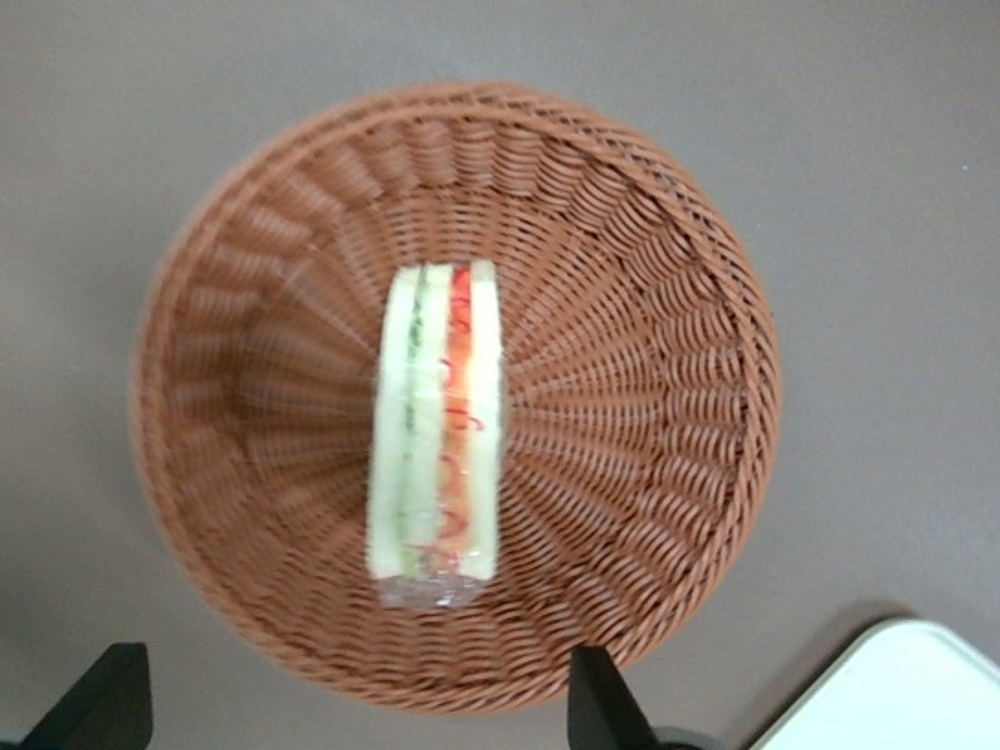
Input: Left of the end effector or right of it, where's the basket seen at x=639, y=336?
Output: My answer: right.
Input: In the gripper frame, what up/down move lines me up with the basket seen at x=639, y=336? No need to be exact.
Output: Shift 0.06 m up.
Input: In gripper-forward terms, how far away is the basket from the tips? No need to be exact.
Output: The basket: 0.20 m.
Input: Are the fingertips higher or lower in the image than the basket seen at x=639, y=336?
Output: In the image, the fingertips appear lower than the basket seen at x=639, y=336.
